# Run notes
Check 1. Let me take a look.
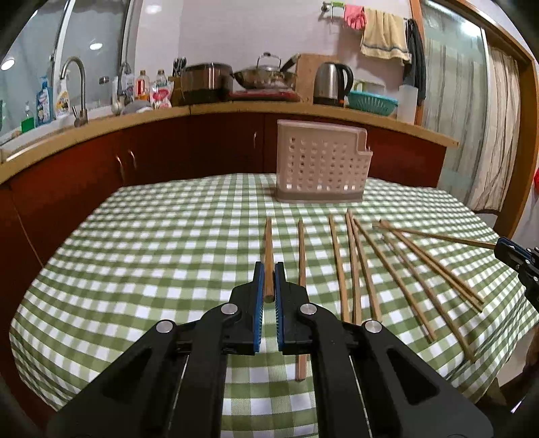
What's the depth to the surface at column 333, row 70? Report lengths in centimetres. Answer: 72.8 cm
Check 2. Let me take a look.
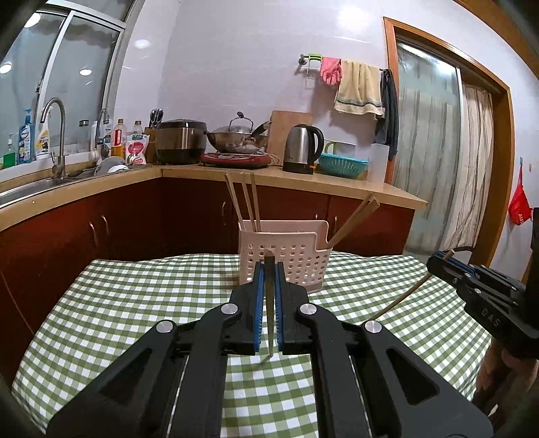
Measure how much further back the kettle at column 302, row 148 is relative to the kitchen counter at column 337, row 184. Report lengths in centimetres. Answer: 17.3 cm
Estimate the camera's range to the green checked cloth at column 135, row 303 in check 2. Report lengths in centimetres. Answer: 31.4 cm
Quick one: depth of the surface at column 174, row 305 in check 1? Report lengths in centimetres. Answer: 18.2 cm
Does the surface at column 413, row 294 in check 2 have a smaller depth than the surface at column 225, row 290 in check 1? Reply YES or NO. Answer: NO
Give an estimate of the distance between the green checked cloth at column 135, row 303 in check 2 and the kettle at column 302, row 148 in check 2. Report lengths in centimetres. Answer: 86.1 cm
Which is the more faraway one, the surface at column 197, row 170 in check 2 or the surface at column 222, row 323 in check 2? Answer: the surface at column 197, row 170 in check 2
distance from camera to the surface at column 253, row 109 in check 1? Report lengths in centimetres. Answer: 71.8 cm
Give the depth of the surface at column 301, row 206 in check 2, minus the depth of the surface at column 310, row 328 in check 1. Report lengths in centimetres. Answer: 69.9 cm
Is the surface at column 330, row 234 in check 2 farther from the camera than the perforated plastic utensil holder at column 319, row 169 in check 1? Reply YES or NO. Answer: YES
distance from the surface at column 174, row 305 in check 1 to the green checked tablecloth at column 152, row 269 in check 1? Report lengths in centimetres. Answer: 6.7 cm
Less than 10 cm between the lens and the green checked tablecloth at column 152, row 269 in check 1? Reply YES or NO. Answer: NO
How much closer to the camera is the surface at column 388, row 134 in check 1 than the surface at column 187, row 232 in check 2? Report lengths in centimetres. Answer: 28.0 cm
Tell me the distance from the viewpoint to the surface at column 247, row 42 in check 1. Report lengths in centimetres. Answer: 101.6 cm
